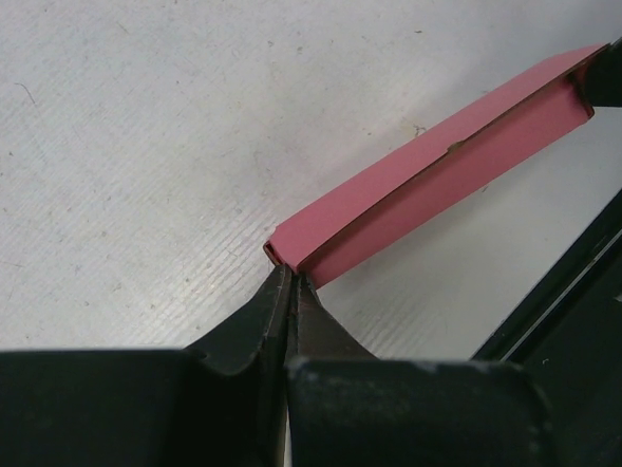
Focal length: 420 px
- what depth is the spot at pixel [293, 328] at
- Roughly 3.7 inches.
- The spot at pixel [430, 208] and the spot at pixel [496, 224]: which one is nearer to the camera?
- I'd say the spot at pixel [430, 208].
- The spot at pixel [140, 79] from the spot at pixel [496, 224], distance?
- About 8.7 inches, straight-line.
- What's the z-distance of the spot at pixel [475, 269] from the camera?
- Close to 9.0 inches.
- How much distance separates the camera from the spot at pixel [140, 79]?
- Approximately 9.4 inches.
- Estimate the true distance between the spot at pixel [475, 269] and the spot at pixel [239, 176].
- Looks like 5.5 inches.
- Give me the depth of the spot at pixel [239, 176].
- Roughly 9.2 inches from the viewpoint.
